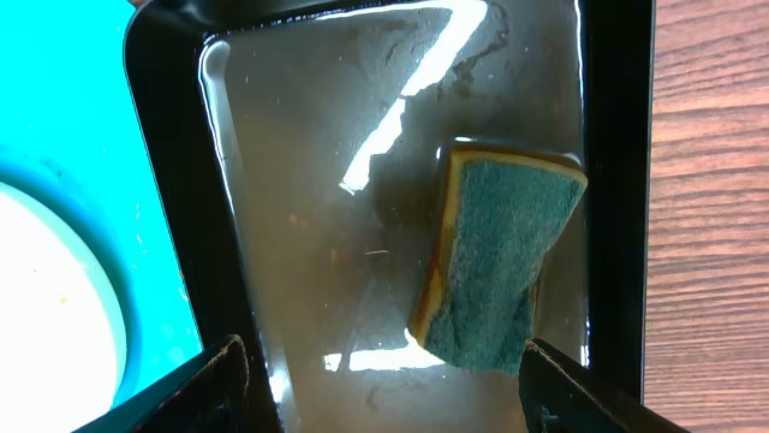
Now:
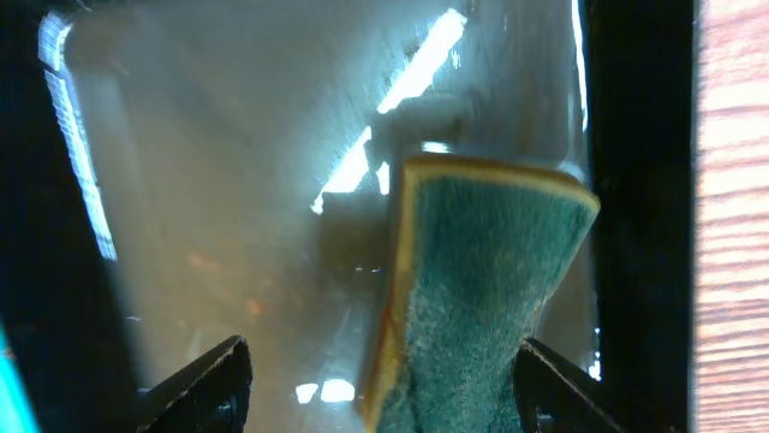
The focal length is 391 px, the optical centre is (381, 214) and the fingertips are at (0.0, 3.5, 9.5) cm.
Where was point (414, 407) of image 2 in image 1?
[454, 321]
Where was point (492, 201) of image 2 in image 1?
[512, 177]
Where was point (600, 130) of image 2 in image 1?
[592, 129]
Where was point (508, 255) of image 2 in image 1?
[523, 214]
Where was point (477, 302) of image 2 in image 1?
[500, 246]
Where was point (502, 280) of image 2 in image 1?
[518, 231]
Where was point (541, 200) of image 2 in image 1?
[547, 177]
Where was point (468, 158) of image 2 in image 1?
[496, 147]
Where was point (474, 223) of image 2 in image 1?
[500, 192]
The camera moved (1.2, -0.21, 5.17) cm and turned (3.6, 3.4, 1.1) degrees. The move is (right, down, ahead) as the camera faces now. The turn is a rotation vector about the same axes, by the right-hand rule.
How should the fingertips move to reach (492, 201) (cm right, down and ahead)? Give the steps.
Match in image 1: (512, 177)
Lens distortion: small
Corrected for the turn = (512, 177) rotated by (-3.6, -3.4, -1.1) degrees = (486, 200)
Shift in x = 486 - 492 = -6 px, too small to triangulate
Depth ≈ 9.4 cm
Right of the camera = (x - centre x) × depth / focal length = (492 - 381) × 9.4 / 391 = 2.7 cm
Down from the camera = (y - centre y) × depth / focal length = (201 - 214) × 9.4 / 391 = -0.3 cm
From the fingertips = (right, down, depth) - fingertips = (2.7, -0.3, 9.4) - (0.0, 3.5, 9.5) = (2.7, -3.8, -0.1) cm
If I closed now, would that point be between the fingertips? no
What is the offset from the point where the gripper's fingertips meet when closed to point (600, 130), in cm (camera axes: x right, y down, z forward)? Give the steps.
Match in image 1: (592, 129)
Lens distortion: small
Corrected for the turn = (592, 129) rotated by (-3.6, -3.4, -1.1) degrees = (559, 153)
Shift in x = 559 - 600 = -41 px
Pixels from centre = 559 - 381 = 178 px
Depth = (focal length × move right - pixels from centre × move ahead) / shift = (391 × 1.2 - 178 × 5.17) / (-41) = (469.2 - 920.26) / (-41) = -451.06 / (-41) = 11.0 cm
Right of the camera = (x - centre x) × depth / focal length = (600 - 381) × 11.0 / 391 = 6.2 cm
Down from the camera = (y - centre y) × depth / focal length = (130 - 214) × 11.0 / 391 = -2.4 cm
From the fingertips = (right, down, depth) - fingertips = (6.2, -2.4, 11.0) - (0.0, 3.5, 9.5) = (6.2, -5.9, 1.5) cm
If I closed now, would that point be between the fingertips? no
